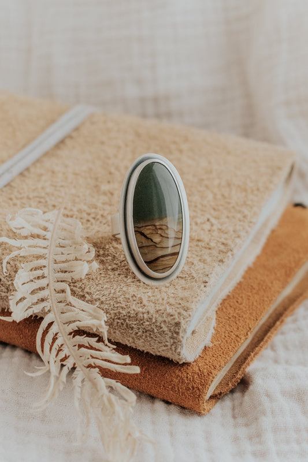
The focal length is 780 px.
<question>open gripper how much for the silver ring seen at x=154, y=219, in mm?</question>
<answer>My estimate is 22 mm.</answer>
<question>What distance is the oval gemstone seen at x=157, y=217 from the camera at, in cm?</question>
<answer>22 cm.</answer>
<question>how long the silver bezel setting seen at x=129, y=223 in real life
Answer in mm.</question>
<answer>37 mm end to end.</answer>
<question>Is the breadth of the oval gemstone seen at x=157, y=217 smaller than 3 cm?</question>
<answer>yep</answer>
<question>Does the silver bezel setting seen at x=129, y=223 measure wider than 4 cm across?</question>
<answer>nope</answer>
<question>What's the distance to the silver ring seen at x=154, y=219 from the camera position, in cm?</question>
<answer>Close to 22 cm.</answer>
